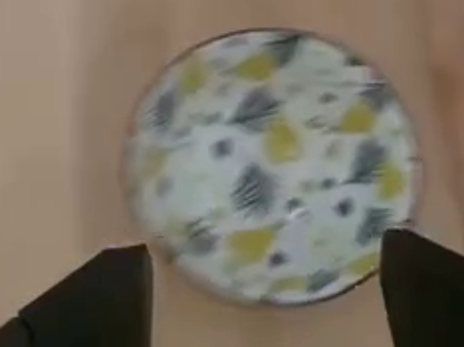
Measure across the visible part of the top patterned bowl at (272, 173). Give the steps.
Real span: about 12.1 cm
Edges: (198, 283), (342, 50)
Apparent span = sqrt((342 - 198)^2 + (283 - 50)^2) = 274 px
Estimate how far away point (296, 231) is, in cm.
30.3
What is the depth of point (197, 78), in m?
0.294
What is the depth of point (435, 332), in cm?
8.6
